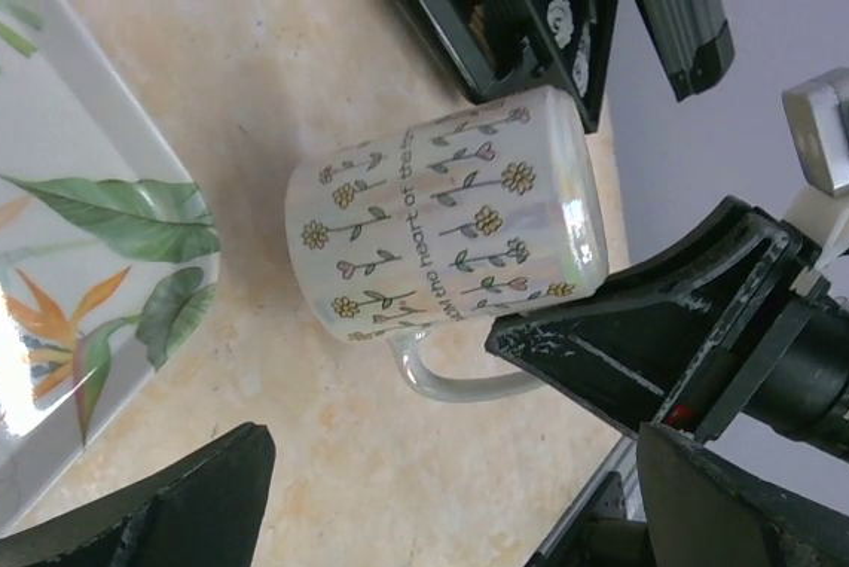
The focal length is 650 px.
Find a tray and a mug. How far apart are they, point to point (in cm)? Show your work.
Tray: pixel (14, 241), depth ~ 22.0 cm
Mug: pixel (443, 222), depth ~ 24.4 cm
Gap across the image ~ 14.9 cm
Depth gap = 24.4 - 22.0 = 2.4 cm
Distance = sqrt(gap across the image**2 + depth gap**2) = sqrt(14.9**2 + 2.4**2) = 15.1 cm
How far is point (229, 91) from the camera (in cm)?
30.1
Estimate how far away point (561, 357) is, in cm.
28.0
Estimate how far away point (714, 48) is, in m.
0.453
